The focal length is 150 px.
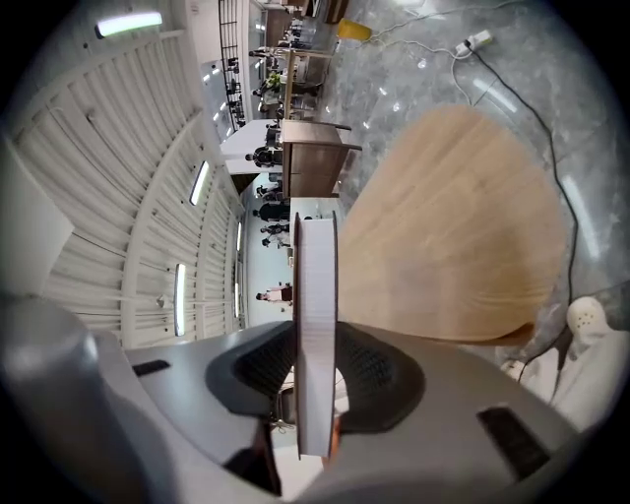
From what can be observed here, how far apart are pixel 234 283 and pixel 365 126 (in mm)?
4939

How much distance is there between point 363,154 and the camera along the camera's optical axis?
3.758 feet

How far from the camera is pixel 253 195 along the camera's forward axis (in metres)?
4.851

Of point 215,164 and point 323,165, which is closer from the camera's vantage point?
point 323,165

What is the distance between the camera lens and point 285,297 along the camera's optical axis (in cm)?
325.7

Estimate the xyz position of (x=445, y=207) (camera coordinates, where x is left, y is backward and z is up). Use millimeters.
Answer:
(-225, -205, 73)

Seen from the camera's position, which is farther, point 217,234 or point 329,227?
point 217,234

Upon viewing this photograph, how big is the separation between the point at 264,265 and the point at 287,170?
3853mm

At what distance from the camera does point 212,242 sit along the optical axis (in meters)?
3.386

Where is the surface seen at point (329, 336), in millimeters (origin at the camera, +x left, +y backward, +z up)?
(-10, -101, -65)

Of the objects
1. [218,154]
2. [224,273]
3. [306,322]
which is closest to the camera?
[306,322]

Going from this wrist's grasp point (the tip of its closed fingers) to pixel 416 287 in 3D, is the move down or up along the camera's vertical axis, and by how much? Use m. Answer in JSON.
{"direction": "down", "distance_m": 0.032}

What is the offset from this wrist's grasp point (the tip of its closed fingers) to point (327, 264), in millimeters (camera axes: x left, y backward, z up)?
(-15, -2, 42)

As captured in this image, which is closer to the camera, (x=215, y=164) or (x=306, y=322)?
(x=306, y=322)

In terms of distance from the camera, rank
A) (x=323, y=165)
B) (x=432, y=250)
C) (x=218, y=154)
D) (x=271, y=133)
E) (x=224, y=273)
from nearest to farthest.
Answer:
(x=432, y=250)
(x=323, y=165)
(x=218, y=154)
(x=271, y=133)
(x=224, y=273)

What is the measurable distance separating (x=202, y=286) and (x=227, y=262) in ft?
5.175

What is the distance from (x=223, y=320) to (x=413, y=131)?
4988mm

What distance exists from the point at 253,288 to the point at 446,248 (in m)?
5.035

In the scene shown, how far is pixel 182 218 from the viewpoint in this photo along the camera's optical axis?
2238mm

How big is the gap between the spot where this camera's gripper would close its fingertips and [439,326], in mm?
284

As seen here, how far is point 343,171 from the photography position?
160.8 cm

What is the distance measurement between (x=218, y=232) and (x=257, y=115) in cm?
360.3

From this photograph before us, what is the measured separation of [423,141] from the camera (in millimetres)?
218

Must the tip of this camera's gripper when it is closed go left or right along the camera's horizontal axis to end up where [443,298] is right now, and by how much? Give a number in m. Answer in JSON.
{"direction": "right", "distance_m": 0.241}

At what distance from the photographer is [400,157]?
29.2 cm

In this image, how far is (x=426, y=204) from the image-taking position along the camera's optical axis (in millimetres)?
244

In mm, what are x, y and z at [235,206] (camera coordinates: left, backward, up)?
(2571, -4360, 1377)
